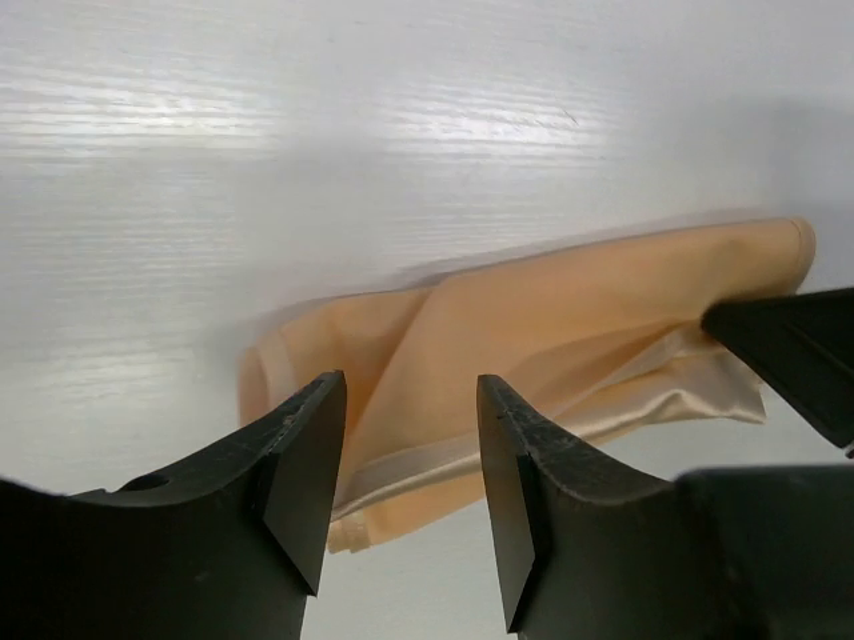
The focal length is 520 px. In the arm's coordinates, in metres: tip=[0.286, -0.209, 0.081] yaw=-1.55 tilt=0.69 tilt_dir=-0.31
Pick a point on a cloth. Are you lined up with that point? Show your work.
Cloth: at (589, 327)
Where the gripper would land if it went straight down: (377, 336)
Offset right in the image: about 0.091 m
Offset up in the image: about -0.002 m
Image right, in the arm's axes = (cos(yaw), sin(yaw)) = (cos(-1.55), sin(-1.55)) = (0.021, -1.000)
Image up, in the arm's axes = (-sin(yaw), cos(yaw)) = (1.000, 0.021)
Move = offset right * image right + offset up * image up = 0.091 * (0.021, -1.000) + (-0.002) * (1.000, 0.021) = (0.000, -0.091) m
New position = tip + move = (0.286, -0.209) + (0.000, -0.091) = (0.286, -0.300) m
Length of the move = sqrt(0.000^2 + (-0.091)^2) = 0.091 m
Lined up (within 0.02 m)? 0.091 >= 0.02, so no
